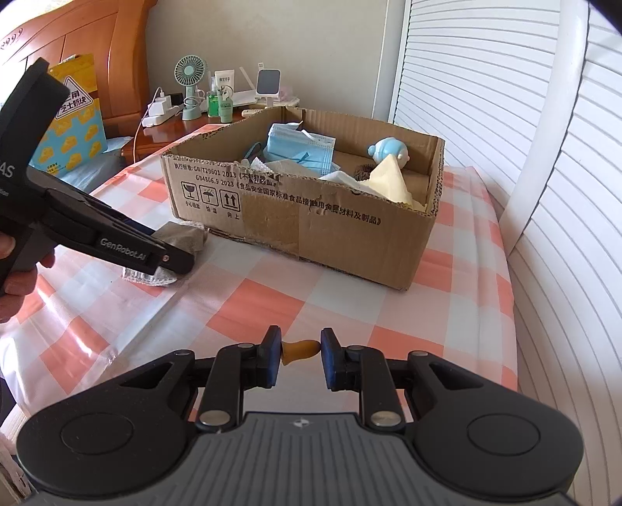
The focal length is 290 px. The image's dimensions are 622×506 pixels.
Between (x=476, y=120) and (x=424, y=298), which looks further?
(x=476, y=120)

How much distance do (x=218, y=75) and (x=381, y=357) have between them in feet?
2.67

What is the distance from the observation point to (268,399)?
166mm

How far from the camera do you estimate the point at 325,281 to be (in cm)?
24.1

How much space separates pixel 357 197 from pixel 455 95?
0.54 metres

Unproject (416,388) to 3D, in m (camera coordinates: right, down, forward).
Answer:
(0.034, 0.036, 0.076)

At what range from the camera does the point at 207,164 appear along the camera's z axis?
226mm

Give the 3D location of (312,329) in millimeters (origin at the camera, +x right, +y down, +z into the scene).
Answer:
(8, 45, 207)

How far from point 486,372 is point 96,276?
0.35 meters

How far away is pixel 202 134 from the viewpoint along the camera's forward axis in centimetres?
29.3

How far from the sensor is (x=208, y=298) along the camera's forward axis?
22.3 cm

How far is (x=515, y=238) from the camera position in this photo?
1.024ft

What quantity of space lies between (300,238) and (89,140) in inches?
30.73

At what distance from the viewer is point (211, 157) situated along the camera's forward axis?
0.32 meters

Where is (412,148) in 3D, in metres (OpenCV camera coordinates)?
(0.159, -0.170, 0.371)

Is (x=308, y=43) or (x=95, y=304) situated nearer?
(x=95, y=304)

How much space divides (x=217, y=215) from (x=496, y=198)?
0.43 meters

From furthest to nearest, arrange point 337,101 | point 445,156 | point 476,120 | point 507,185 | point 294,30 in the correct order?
point 337,101 > point 294,30 > point 445,156 > point 476,120 > point 507,185

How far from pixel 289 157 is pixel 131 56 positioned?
2.552 feet

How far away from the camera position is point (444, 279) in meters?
0.24

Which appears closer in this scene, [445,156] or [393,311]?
[393,311]

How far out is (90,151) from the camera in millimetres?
623

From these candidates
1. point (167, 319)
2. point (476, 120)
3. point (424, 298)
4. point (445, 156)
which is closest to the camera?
point (167, 319)
